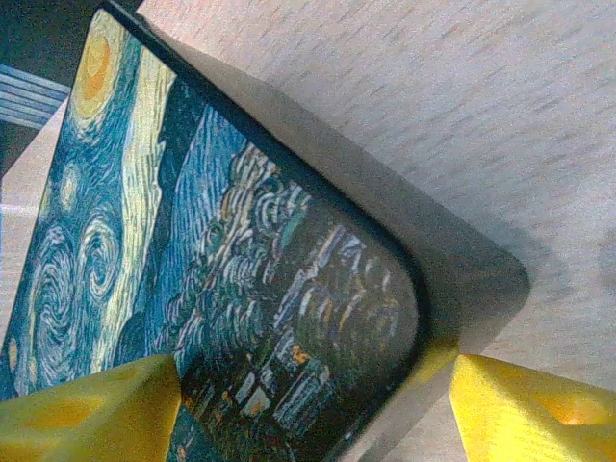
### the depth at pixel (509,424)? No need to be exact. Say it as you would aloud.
Seven centimetres.

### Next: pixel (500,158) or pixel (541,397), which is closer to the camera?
Pixel (541,397).

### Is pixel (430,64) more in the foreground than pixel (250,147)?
No.

